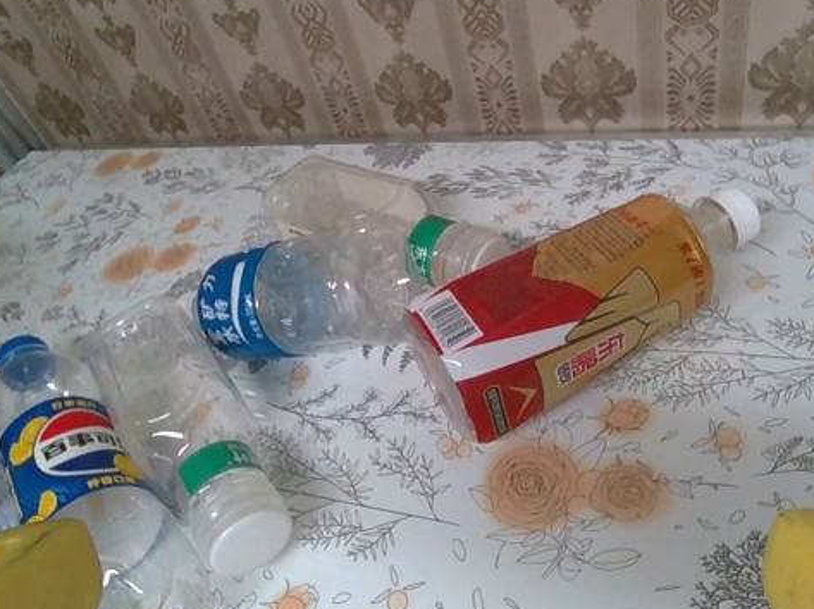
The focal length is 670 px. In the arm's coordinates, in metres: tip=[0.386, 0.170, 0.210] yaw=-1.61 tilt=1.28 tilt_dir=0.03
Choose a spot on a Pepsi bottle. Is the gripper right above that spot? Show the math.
Pepsi bottle: pixel (57, 455)
Spot straight below the gripper: below the picture
Error right in the picture ≈ -0.211 m
Error up in the picture ≈ 0.138 m
Picture right, in the arm's axes = (cos(yaw), sin(yaw)) = (cos(-1.61), sin(-1.61)) = (-0.039, -0.999)
Picture up, in the arm's axes = (-sin(yaw), cos(yaw)) = (0.999, -0.039)
Move = error right · picture right + error up · picture up = -0.211 · (-0.039, -0.999) + 0.138 · (0.999, -0.039) = (0.146, 0.205) m
Target = tip + move = (0.386, 0.170) + (0.146, 0.205) = (0.532, 0.375) m
Length of the move = √(0.146² + 0.205²) = 0.252 m
Lined up (within 0.02 m)? 0.252 ≥ 0.02, so no
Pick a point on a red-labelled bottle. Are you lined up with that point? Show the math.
Red-labelled bottle: pixel (573, 317)
Spot straight below the gripper: below the picture
Error right in the picture ≈ 0.035 m
Error up in the picture ≈ 0.165 m
Picture right, in the arm's axes = (cos(yaw), sin(yaw)) = (cos(-1.61), sin(-1.61)) = (-0.039, -0.999)
Picture up, in the arm's axes = (-sin(yaw), cos(yaw)) = (0.999, -0.039)
Move = error right · picture right + error up · picture up = 0.035 · (-0.039, -0.999) + 0.165 · (0.999, -0.039) = (0.163, -0.041) m
Target = tip + move = (0.386, 0.170) + (0.163, -0.041) = (0.549, 0.129) m
Length of the move = √(0.163² + (-0.041)²) = 0.168 m
Lined up (within 0.02 m)? 0.168 ≥ 0.02, so no
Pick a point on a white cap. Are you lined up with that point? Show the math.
White cap: pixel (238, 523)
Spot straight below the gripper: below the picture
Error right in the picture ≈ -0.121 m
Error up in the picture ≈ 0.099 m
Picture right, in the arm's axes = (cos(yaw), sin(yaw)) = (cos(-1.61), sin(-1.61)) = (-0.039, -0.999)
Picture up, in the arm's axes = (-sin(yaw), cos(yaw)) = (0.999, -0.039)
Move = error right · picture right + error up · picture up = -0.121 · (-0.039, -0.999) + 0.099 · (0.999, -0.039) = (0.104, 0.117) m
Target = tip + move = (0.386, 0.170) + (0.104, 0.117) = (0.490, 0.287) m
Length of the move = √(0.104² + 0.117²) = 0.157 m
Lined up (within 0.02 m)? 0.157 ≥ 0.02, so no
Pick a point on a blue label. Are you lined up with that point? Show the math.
Blue label: pixel (231, 307)
Spot straight below the gripper: below the picture
Error right in the picture ≈ -0.142 m
Error up in the picture ≈ 0.223 m
Picture right, in the arm's axes = (cos(yaw), sin(yaw)) = (cos(-1.61), sin(-1.61)) = (-0.039, -0.999)
Picture up, in the arm's axes = (-sin(yaw), cos(yaw)) = (0.999, -0.039)
Move = error right · picture right + error up · picture up = -0.142 · (-0.039, -0.999) + 0.223 · (0.999, -0.039) = (0.228, 0.133) m
Target = tip + move = (0.386, 0.170) + (0.228, 0.133) = (0.614, 0.303) m
Length of the move = √(0.228² + 0.133²) = 0.264 m
Lined up (within 0.02 m)? 0.264 ≥ 0.02, so no
